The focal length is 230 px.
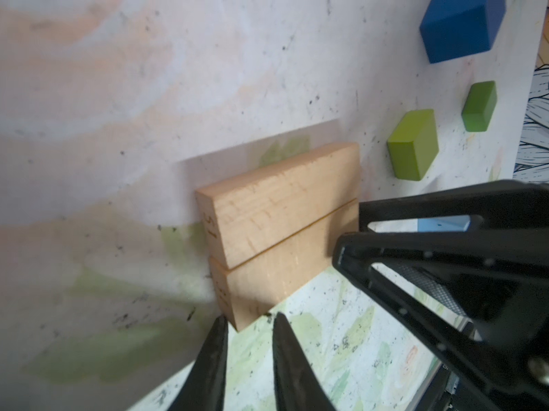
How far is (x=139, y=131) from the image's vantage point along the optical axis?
6.3cm

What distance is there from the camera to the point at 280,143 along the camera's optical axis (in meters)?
0.10

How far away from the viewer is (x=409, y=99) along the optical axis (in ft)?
0.53

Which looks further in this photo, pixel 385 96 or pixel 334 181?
pixel 385 96

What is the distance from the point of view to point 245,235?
0.08m

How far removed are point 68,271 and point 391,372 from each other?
0.935 feet

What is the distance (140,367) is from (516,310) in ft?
0.43

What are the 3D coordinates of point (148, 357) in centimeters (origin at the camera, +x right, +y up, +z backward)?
(-4.5, -5.0, -7.9)

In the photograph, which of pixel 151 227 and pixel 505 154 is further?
pixel 505 154

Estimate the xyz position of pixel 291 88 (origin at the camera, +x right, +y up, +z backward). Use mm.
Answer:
(7, 45, -95)

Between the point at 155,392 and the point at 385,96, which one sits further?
the point at 385,96

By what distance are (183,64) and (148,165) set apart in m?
0.03

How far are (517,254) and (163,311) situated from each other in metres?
0.11

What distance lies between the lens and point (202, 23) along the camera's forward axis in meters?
0.07

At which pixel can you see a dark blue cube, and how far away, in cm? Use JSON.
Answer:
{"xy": [458, 28], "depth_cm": 14.4}

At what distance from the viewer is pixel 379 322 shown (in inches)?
7.91

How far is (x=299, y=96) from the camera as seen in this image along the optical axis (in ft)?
0.32

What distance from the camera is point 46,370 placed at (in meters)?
0.06
